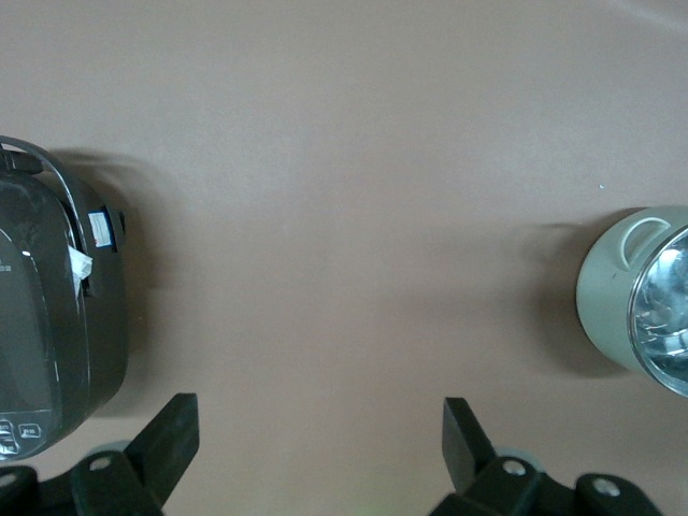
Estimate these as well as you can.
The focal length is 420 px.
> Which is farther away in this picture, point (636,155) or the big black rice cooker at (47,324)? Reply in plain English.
My answer is point (636,155).
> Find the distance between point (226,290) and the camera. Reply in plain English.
Depth: 640 millimeters.
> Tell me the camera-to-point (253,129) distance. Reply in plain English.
Estimated at 605 millimeters.
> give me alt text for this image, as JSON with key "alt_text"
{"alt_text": "View from a robot gripper over a plain tabletop, with a black appliance at the left edge and a pale green pot with a clear lid at the right edge"}
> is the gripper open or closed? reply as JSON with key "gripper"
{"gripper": "open"}
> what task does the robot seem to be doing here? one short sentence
The gripper seems to be positioned over a table with kitchen cookware, perhaps about to handle one of the items.
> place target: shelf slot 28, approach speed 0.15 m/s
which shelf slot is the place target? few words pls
shelf slot 28
